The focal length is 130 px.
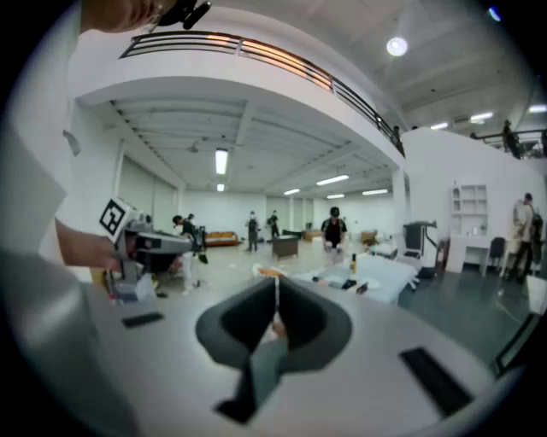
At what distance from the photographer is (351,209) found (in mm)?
6821

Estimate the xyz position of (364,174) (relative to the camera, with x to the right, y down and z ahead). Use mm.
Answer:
(2877, -1324, 3657)

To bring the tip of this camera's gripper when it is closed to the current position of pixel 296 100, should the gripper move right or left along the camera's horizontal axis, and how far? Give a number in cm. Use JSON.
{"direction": "right", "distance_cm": 19.6}

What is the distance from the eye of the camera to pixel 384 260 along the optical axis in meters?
1.12

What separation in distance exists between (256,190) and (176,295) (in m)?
5.49

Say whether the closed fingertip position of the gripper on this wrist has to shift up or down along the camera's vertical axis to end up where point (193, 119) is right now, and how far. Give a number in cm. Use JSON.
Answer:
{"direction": "up", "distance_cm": 145.6}

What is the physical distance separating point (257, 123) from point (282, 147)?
879mm

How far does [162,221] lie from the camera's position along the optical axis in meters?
3.35

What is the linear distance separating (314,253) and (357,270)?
386.3 cm

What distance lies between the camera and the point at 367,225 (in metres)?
6.03

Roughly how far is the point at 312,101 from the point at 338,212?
5.801ft

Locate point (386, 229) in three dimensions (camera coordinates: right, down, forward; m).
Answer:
(5.309, 0.707, 5.098)

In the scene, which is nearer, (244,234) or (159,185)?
(159,185)

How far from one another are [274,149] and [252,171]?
159.8 centimetres

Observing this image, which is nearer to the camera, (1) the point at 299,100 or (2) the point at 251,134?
(1) the point at 299,100

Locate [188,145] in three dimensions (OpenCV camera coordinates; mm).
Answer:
(-1797, -1404, 2114)

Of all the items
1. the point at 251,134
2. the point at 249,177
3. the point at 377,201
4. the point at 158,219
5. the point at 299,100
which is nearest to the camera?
the point at 299,100

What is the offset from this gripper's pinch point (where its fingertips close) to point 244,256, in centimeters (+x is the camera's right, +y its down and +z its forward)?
(-117.0, 143.8, 425.3)

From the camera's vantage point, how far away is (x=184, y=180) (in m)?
4.50

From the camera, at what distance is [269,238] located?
669.0 centimetres

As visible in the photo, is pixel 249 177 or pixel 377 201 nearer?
pixel 249 177

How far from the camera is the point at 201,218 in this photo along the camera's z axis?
559.9cm

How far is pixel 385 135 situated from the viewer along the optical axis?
2.51 metres

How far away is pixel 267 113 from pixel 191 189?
5659 millimetres

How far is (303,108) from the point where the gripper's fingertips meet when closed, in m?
1.61

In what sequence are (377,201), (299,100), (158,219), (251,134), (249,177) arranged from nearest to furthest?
(299,100), (251,134), (158,219), (249,177), (377,201)

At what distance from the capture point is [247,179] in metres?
4.85
